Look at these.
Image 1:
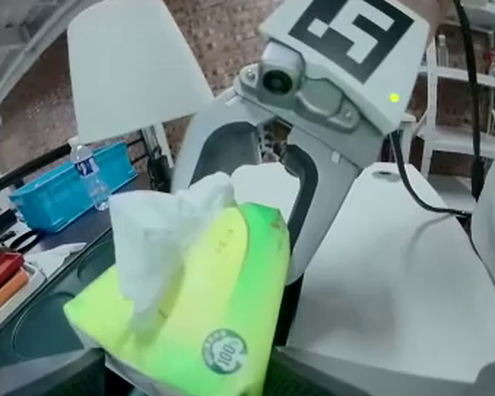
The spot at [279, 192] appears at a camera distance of 49.6 centimetres.
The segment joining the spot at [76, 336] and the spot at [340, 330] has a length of 25.2 centimetres.
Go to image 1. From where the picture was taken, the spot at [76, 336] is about 12.3 centimetres away.
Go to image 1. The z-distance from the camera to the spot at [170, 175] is 36.6 centimetres.
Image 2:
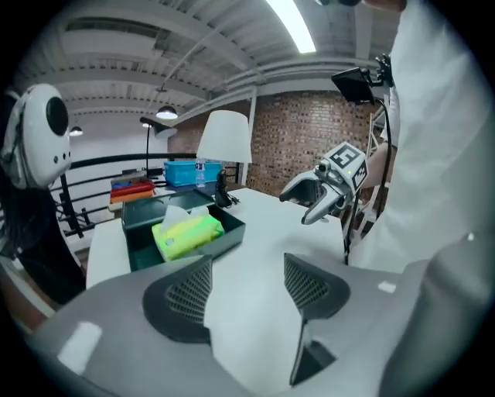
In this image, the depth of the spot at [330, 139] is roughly 163.4 centimetres.
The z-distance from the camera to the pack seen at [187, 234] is 19.8 centimetres.
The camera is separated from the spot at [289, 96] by 183.0 centimetres.
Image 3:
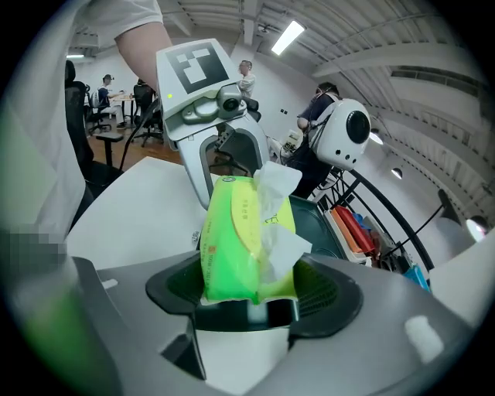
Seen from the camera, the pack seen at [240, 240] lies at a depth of 7.4 centimetres.
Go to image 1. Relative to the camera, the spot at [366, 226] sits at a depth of 35.6 centimetres.
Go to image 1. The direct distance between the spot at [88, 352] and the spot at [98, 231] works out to 50.1 centimetres.
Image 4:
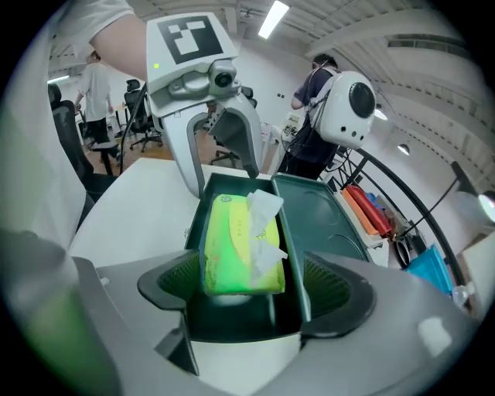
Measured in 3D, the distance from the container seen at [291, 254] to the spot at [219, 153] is 200.5 centimetres.
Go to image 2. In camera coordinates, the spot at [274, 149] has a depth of 225.0 centimetres.
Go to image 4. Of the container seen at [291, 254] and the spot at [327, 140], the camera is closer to the container seen at [291, 254].
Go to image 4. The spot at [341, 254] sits 12.9 centimetres from the camera.
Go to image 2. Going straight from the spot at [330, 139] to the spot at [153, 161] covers 552.1 centimetres.
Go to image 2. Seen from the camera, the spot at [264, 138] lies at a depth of 233.1 centimetres.
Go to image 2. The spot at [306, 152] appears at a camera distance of 192.8 centimetres.
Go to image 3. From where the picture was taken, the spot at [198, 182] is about 13.1 centimetres away.
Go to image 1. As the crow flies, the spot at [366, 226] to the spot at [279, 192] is 19.3 centimetres.
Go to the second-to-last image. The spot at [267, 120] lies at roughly 304.1 centimetres from the camera.
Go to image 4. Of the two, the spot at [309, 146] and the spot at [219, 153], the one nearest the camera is the spot at [309, 146].
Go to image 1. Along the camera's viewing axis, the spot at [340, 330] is 20.0 centimetres out.
